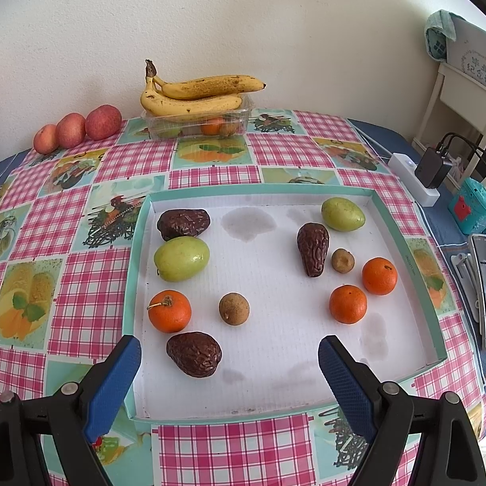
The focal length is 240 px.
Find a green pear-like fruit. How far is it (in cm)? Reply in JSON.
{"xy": [181, 257], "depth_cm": 19.5}
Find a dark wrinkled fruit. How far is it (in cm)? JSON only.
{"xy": [194, 352], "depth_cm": 16.1}
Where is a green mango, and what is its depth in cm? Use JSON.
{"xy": [340, 212], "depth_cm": 23.4}
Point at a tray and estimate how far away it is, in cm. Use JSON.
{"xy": [267, 374], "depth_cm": 17.9}
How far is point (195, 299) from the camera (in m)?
0.21
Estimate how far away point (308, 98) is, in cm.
41.3
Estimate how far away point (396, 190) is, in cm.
29.5
